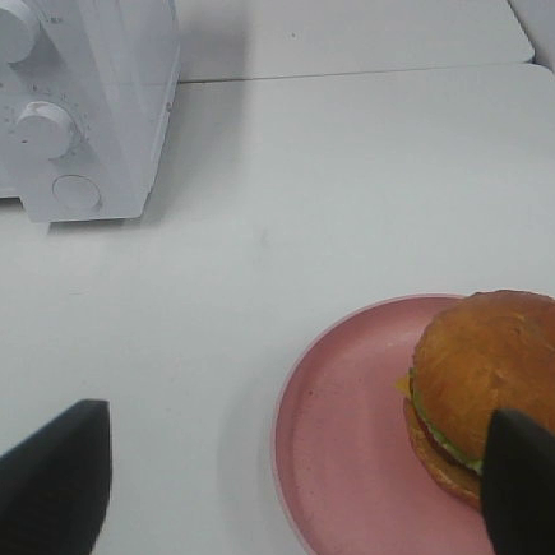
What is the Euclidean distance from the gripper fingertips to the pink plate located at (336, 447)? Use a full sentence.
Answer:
The gap between the jaw tips and the pink plate located at (336, 447) is about 0.27 m.
